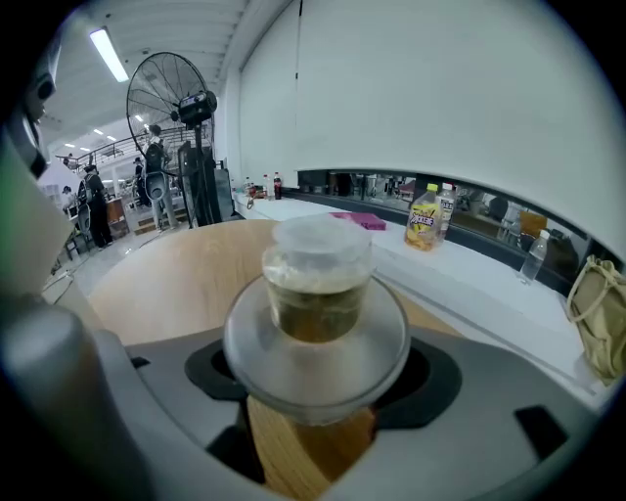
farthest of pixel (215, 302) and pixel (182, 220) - Pixel (182, 220).
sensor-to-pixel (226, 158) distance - 6 ft.
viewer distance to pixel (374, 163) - 2 ft.
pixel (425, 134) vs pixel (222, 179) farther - Pixel (222, 179).
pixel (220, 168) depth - 7 ft.
